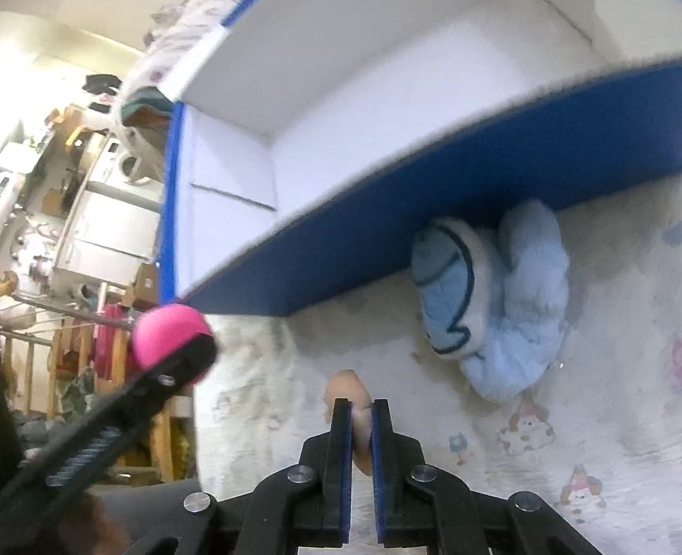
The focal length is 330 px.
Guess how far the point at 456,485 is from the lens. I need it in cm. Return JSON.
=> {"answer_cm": 6.4}
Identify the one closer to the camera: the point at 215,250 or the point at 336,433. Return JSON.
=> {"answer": "point at 336,433"}
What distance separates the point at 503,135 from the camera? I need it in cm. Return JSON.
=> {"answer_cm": 8.6}
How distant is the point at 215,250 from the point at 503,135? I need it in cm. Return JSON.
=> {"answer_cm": 22.5}
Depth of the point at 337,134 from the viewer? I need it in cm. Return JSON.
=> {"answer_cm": 28.4}
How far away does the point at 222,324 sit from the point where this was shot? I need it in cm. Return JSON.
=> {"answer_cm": 34.2}
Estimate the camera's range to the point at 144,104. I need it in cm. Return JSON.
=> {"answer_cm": 46.5}
